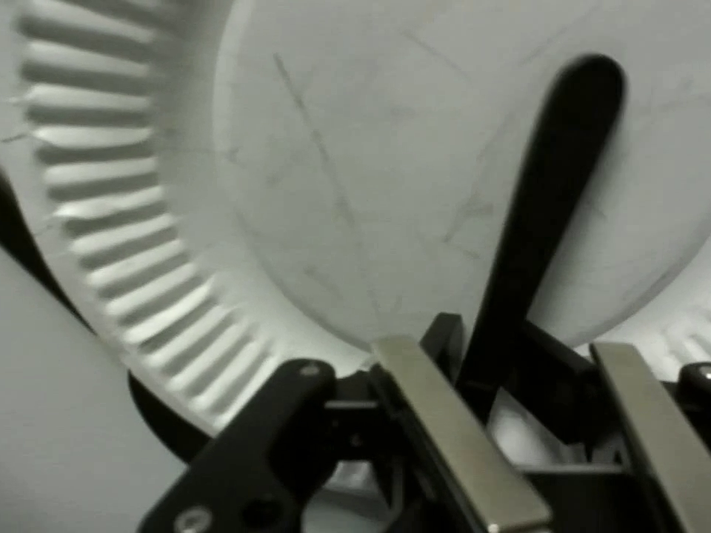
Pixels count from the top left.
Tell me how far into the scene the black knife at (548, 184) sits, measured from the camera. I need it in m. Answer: approx. 0.133 m
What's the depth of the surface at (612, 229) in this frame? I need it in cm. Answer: approx. 14.3 cm
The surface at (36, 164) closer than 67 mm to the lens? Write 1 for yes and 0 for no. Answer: 0
